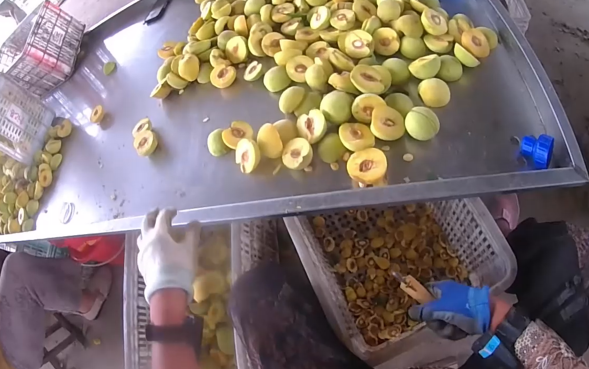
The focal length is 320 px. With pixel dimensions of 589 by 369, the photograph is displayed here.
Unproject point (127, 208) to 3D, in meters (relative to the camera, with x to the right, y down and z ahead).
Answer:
(-0.382, 0.048, 0.666)

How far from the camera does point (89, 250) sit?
0.911 m

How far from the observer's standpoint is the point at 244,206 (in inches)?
20.01

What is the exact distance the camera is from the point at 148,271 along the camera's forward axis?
15.05 inches

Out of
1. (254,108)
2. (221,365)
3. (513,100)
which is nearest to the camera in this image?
(513,100)

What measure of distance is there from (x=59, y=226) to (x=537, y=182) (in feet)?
3.553

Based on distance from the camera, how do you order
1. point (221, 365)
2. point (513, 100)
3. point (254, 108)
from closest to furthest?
1. point (513, 100)
2. point (254, 108)
3. point (221, 365)

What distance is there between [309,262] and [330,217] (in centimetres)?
34.0

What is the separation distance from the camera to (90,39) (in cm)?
120.2

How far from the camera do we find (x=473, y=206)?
21.57 inches

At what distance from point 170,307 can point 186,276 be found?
47 mm

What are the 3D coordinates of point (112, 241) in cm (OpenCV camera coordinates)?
(-61.6, 18.4, 95.8)

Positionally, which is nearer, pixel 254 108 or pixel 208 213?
pixel 208 213

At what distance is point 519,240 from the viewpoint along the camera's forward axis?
0.528 meters

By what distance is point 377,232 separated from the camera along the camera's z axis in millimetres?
850

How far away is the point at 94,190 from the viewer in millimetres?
734

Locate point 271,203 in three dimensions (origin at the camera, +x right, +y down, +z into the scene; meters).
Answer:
(-0.036, 0.029, 0.499)

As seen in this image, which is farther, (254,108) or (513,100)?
(254,108)

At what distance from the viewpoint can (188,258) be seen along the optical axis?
396 millimetres

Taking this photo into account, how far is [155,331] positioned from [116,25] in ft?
4.504

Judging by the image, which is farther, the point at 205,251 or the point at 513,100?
the point at 205,251

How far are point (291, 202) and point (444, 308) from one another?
0.274m

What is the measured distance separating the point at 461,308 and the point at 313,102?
429mm
